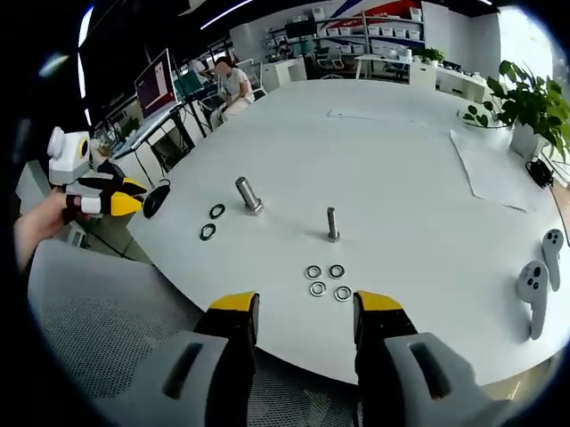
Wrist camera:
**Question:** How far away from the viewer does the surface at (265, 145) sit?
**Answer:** 0.462 meters

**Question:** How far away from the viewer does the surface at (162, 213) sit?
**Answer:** 0.383 meters

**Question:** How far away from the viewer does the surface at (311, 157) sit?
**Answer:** 0.386 meters

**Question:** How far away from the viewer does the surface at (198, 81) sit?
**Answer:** 1.380 meters

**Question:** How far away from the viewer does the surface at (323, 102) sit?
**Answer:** 0.614 meters

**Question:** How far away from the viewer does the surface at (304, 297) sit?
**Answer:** 0.210 meters

